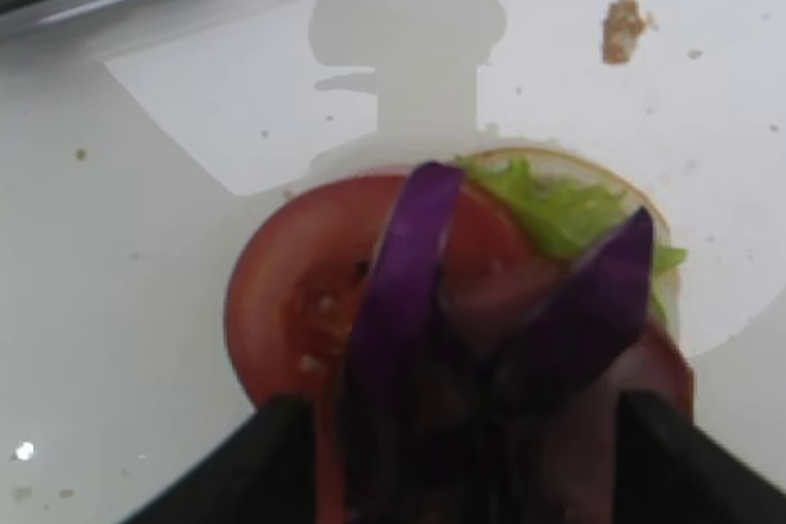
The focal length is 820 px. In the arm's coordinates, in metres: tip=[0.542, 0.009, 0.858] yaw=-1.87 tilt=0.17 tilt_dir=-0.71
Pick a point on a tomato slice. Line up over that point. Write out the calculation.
Tomato slice: pixel (292, 302)
Going straight down, the gripper lands at: (464, 437)
Offset right in the picture ≈ -0.029 m
Offset up in the picture ≈ 0.014 m
Picture right, in the arm's axes = (cos(yaw), sin(yaw)) = (cos(-1.87), sin(-1.87)) = (-0.295, -0.956)
Picture up, in the arm's axes = (-sin(yaw), cos(yaw)) = (0.956, -0.295)
Move = offset right · picture right + offset up · picture up = -0.029 · (-0.295, -0.956) + 0.014 · (0.956, -0.295) = (0.022, 0.024) m
New position = tip + move = (0.542, 0.009) + (0.022, 0.024) = (0.564, 0.033) m
Distance to move = √(0.022² + 0.024²) = 0.033 m
Lined up before the move (within 0.02 m)? 0.033 ≥ 0.02, so no
